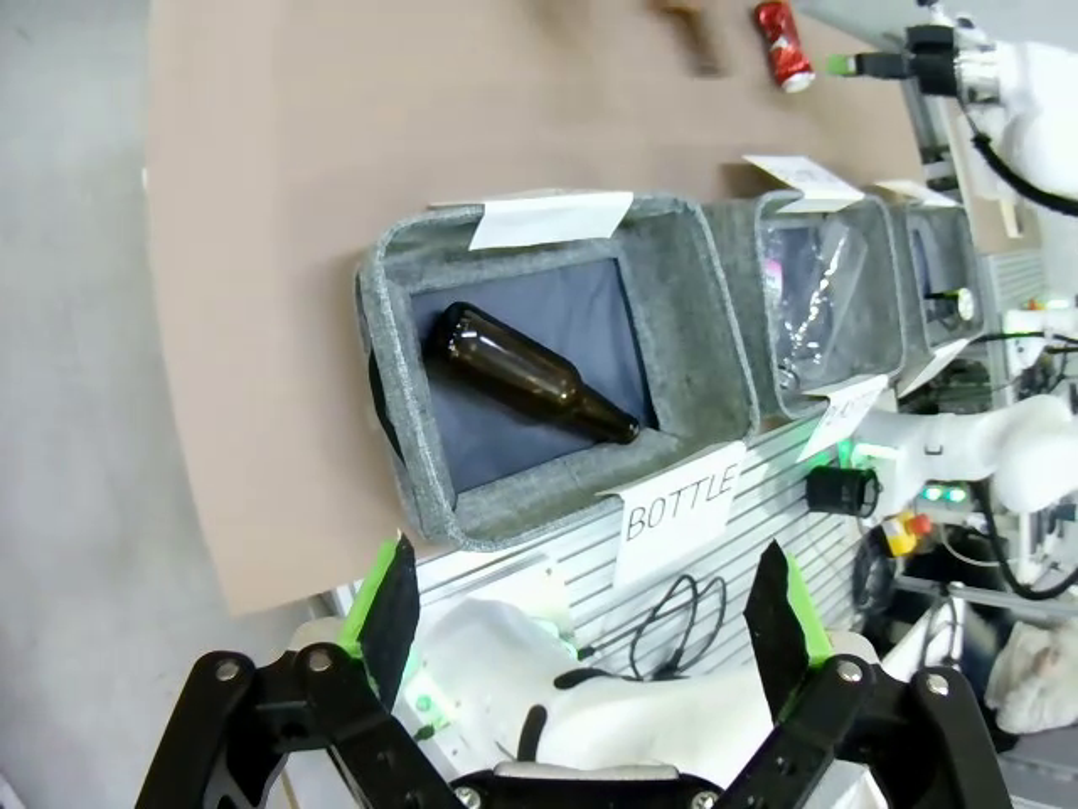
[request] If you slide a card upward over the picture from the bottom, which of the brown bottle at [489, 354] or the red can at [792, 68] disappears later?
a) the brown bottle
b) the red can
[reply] b
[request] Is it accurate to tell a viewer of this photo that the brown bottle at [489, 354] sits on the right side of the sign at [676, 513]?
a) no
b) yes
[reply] a
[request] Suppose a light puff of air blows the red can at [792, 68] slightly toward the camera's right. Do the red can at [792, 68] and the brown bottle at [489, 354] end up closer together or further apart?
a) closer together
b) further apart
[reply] b
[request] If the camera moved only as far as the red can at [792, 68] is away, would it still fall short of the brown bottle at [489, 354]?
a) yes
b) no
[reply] b
